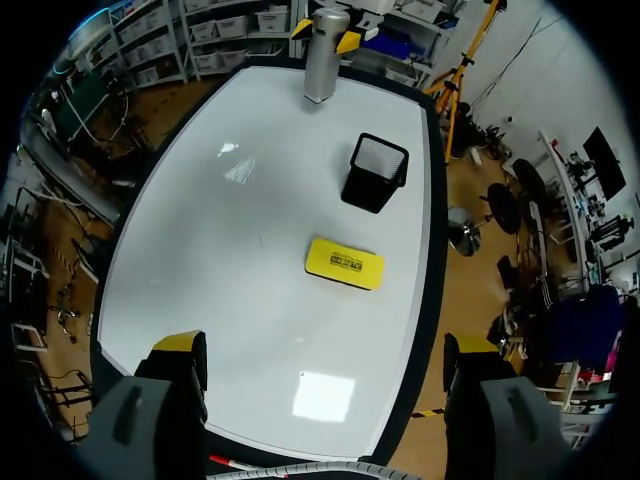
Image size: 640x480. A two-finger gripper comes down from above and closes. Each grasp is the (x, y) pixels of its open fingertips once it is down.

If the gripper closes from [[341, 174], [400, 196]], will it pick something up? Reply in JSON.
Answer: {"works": true}

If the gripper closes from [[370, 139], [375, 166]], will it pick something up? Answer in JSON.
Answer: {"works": true}

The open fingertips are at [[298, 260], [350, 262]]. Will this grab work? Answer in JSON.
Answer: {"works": false, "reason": "finger_hits_object"}

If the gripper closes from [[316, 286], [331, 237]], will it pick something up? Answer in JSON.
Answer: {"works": true}

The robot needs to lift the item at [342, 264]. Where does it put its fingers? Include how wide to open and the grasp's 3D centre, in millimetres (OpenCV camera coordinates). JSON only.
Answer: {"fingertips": [[337, 290], [349, 245]], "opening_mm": 71, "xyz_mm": [28, 34, 312]}

